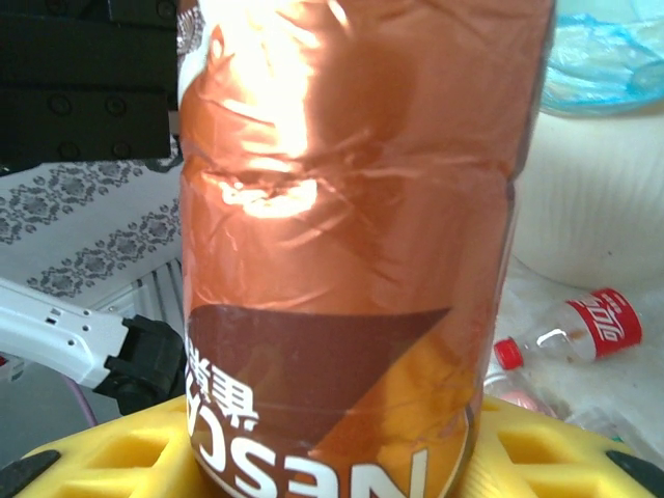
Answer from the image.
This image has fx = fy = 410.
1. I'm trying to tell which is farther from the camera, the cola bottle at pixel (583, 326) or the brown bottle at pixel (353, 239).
The cola bottle
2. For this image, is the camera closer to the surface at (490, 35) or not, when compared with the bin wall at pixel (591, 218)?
Yep
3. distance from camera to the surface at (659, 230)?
15.0 inches
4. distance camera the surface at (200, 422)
2.5 inches
